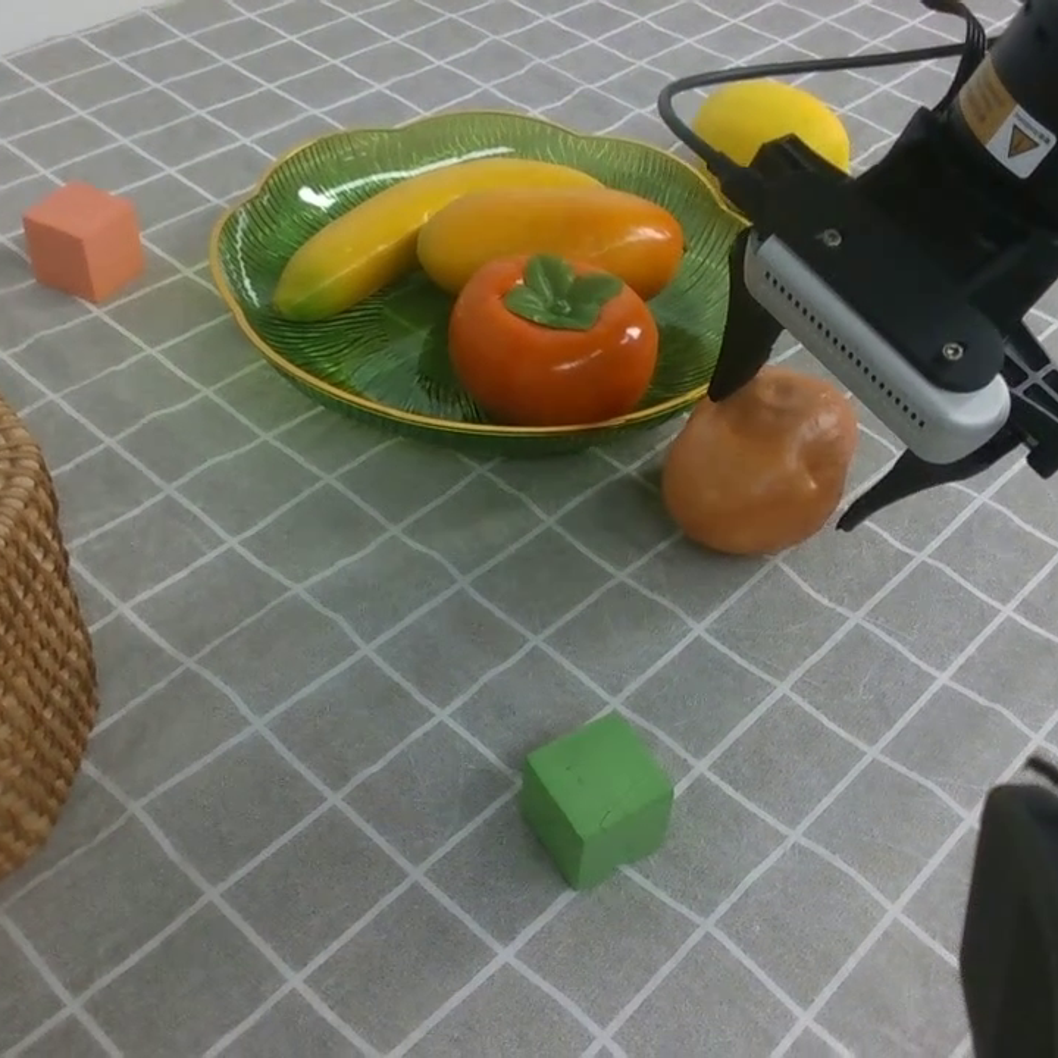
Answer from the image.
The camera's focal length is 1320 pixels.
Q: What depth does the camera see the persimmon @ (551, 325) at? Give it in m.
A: 0.518 m
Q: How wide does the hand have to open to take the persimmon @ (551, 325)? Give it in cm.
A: 8.4 cm
